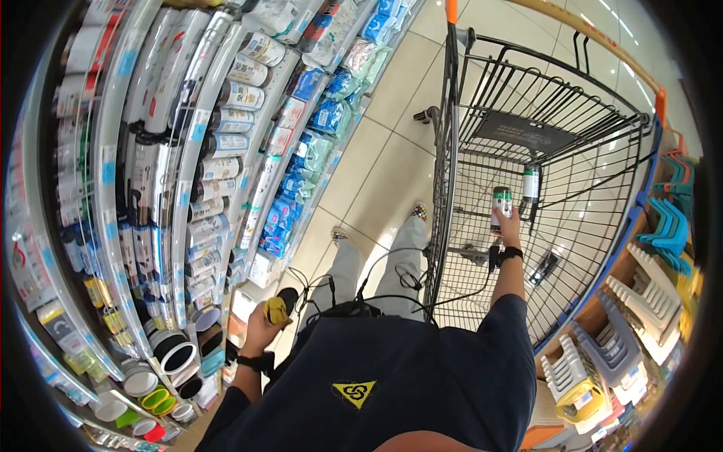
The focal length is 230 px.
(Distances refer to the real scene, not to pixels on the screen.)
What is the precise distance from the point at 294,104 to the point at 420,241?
0.90 meters

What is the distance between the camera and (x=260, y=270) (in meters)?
1.24

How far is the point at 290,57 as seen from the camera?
576mm

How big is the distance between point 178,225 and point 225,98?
39.5 centimetres

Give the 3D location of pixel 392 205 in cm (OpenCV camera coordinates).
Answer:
(19.0, -5.2, 121.5)

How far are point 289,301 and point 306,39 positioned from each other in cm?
87.5

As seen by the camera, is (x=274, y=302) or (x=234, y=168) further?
(x=234, y=168)

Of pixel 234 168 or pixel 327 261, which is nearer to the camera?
pixel 234 168

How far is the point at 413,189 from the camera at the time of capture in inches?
46.54

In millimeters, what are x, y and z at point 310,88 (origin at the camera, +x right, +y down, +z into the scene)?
(-182, -495, 793)

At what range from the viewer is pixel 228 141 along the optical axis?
595 mm

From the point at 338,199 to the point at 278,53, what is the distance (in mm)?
969

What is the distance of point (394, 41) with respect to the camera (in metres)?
0.91

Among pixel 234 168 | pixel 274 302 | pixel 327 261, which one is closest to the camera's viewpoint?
pixel 274 302

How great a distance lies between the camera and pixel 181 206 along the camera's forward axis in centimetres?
51.4

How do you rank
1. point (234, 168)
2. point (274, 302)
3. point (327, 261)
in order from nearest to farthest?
point (274, 302) → point (234, 168) → point (327, 261)

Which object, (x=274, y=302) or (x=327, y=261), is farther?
(x=327, y=261)

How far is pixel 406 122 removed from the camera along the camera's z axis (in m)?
1.12

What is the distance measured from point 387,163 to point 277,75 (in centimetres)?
74.8

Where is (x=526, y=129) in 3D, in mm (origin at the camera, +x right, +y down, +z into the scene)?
(415, -212, 426)

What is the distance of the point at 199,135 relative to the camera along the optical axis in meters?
0.45

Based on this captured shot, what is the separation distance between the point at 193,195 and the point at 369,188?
35.75 inches

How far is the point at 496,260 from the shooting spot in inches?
21.24
